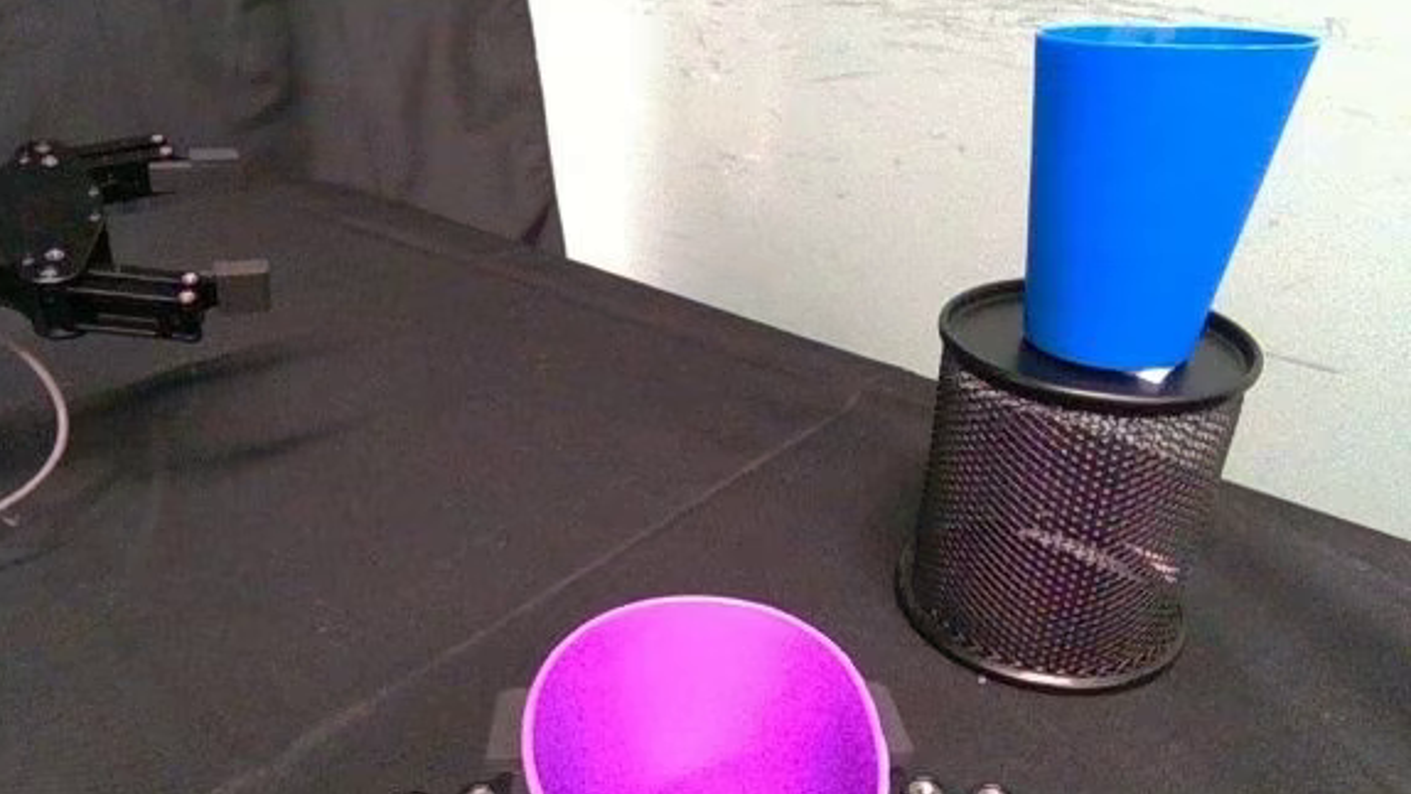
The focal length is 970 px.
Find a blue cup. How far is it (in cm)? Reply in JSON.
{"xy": [1156, 116], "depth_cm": 21.9}
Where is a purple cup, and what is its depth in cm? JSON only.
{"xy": [704, 748], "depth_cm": 17.3}
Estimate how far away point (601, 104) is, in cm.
98.4
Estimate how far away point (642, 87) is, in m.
0.934
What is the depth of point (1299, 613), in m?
0.307
